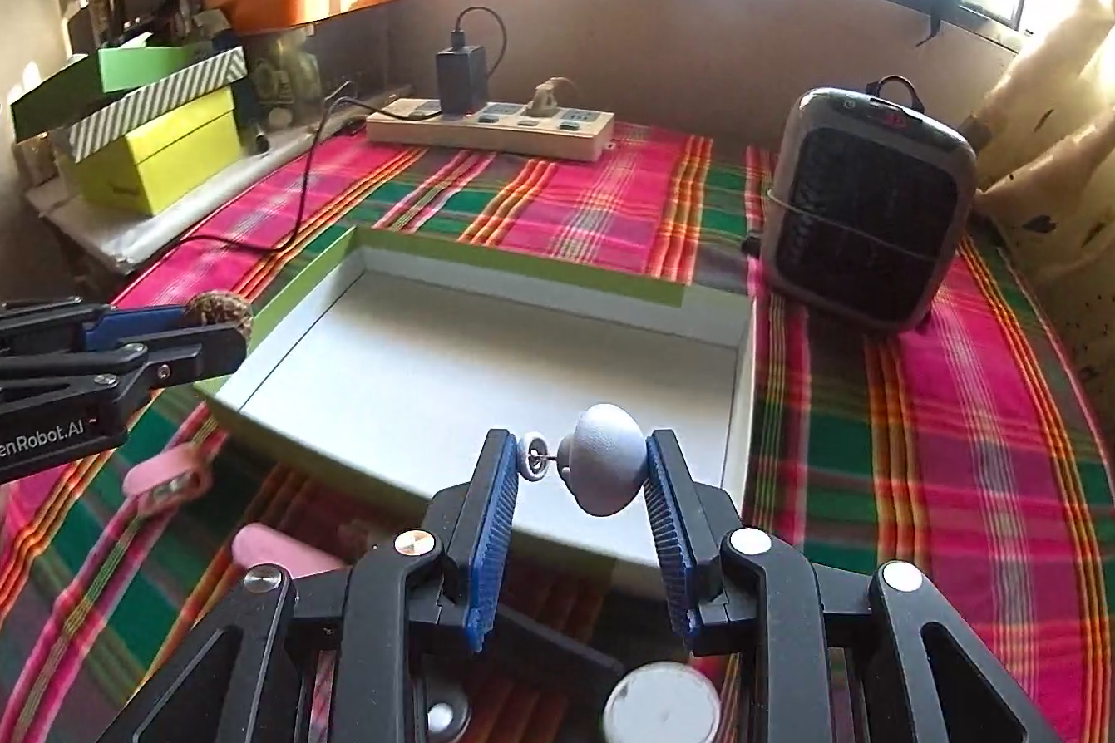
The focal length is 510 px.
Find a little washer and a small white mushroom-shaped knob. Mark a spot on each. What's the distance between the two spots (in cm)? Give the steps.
Little washer: at (532, 455), depth: about 12.2 cm
Small white mushroom-shaped knob: at (604, 462), depth: about 10.3 cm
Gap across the image: about 1.7 cm
Depth gap = 12.2 - 10.3 = 1.9 cm
Straight-line distance = sqrt(gap across the image^2 + depth gap^2) = sqrt(1.7^2 + 1.9^2) = 2.5 cm
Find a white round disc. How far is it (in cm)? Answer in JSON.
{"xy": [663, 715], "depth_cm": 11.2}
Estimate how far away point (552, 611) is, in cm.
16.5
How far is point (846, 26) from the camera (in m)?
0.426
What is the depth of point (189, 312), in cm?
15.8
